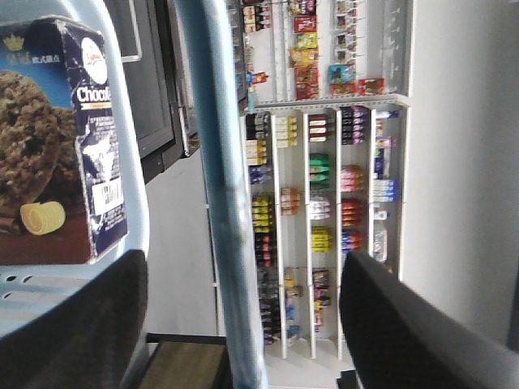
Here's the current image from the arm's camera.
[INFO] the cookies near (57, 146) lateral offset from jaws (mm): left by 95
[INFO] camera range to the cookies near (57, 146) (mm): 204
[INFO] the light blue basket near (135, 203) separation from fingertips (mm): 165
[INFO] vertical error from the gripper's centerline to the cookies near (57, 146), wrist view (mm): up by 12
